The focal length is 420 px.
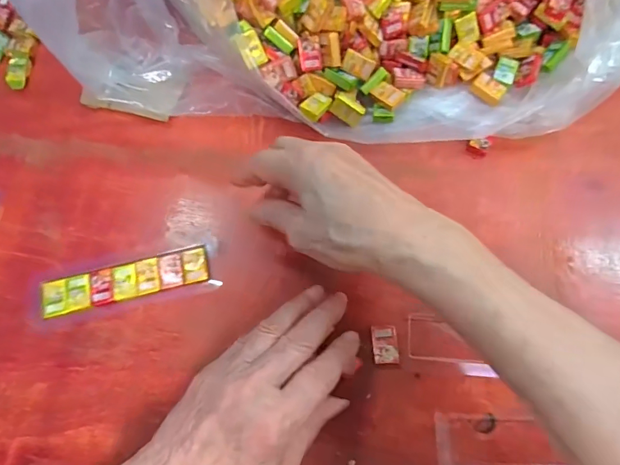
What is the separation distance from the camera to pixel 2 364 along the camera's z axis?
0.983ft

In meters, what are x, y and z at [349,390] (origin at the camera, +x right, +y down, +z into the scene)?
(0.026, 0.106, 0.285)

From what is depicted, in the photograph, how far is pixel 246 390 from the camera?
0.224 metres

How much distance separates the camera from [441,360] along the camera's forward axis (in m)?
0.293

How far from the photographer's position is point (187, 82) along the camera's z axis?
14.44 inches

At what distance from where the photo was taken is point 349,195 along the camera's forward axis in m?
0.222

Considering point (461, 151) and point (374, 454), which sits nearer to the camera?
point (374, 454)

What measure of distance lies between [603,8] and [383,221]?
248mm

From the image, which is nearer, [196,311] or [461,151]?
[196,311]

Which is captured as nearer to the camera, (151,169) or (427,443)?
(427,443)

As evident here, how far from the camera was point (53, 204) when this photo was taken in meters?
0.345

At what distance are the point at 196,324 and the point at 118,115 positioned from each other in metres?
0.204

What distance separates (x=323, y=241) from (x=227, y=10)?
215mm

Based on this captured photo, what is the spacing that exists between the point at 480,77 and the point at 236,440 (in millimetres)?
321

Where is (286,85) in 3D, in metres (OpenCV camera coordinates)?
(-0.019, -0.118, 0.340)

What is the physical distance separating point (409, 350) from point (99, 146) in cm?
29.9

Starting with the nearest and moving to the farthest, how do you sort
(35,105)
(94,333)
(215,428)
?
(215,428) < (94,333) < (35,105)

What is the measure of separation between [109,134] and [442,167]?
0.283m

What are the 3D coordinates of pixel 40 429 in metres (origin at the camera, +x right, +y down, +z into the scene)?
(-0.178, 0.130, 0.280)

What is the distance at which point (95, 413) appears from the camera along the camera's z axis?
0.286 m

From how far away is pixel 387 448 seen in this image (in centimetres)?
27.4

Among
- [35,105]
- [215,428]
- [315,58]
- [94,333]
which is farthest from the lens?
[35,105]

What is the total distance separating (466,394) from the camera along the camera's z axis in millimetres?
287
